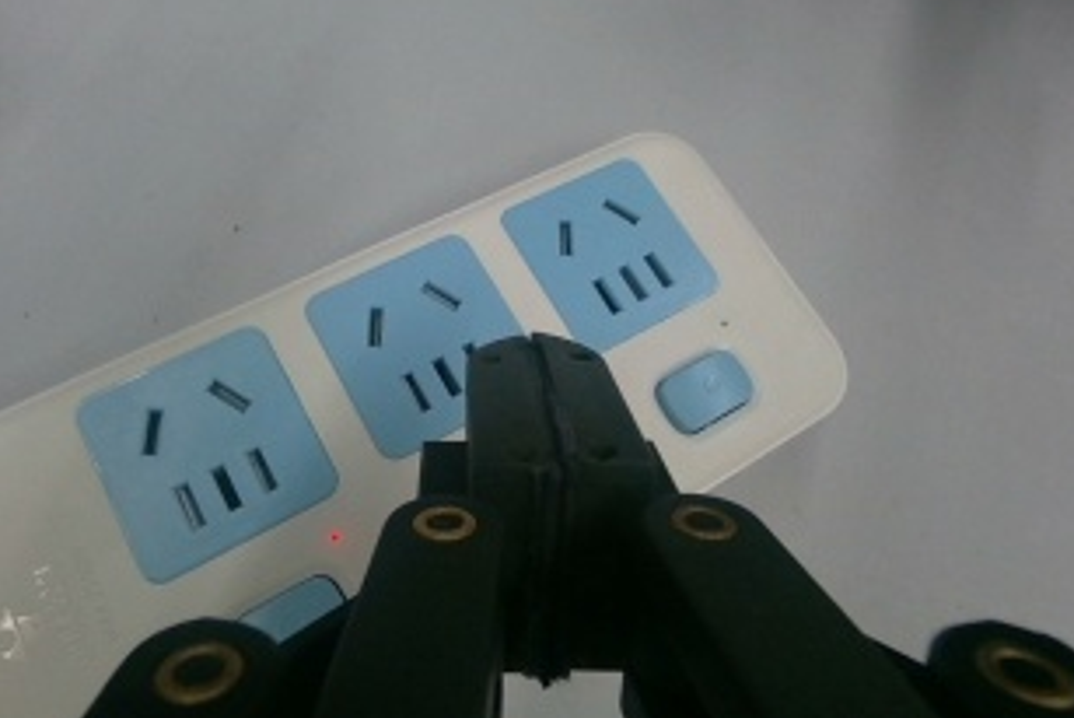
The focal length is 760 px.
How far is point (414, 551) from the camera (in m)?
0.064
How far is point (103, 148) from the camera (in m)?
0.179
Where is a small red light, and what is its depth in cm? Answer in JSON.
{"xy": [337, 537], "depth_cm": 12.6}
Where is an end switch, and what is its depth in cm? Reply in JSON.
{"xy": [697, 390], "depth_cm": 14.2}
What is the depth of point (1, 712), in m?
0.112
